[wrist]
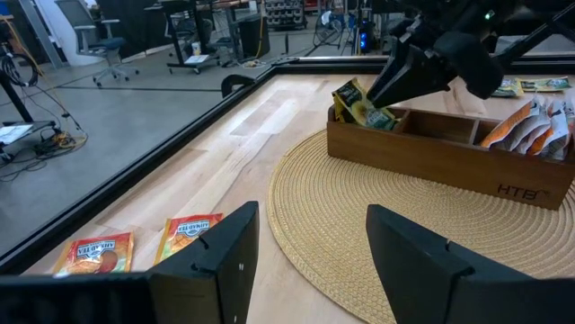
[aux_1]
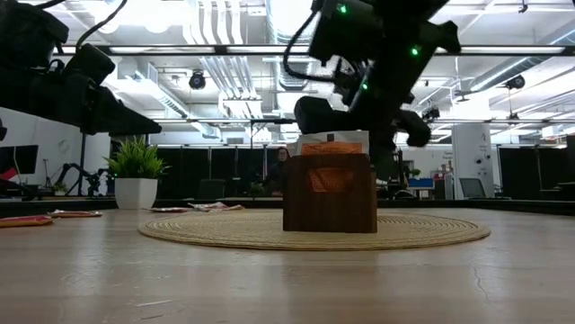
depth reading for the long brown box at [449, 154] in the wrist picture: 0.297 meters
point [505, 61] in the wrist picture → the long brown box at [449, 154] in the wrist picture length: 0.399 meters
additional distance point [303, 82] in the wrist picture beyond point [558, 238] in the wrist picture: 0.408 meters
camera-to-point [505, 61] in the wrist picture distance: 0.549 meters
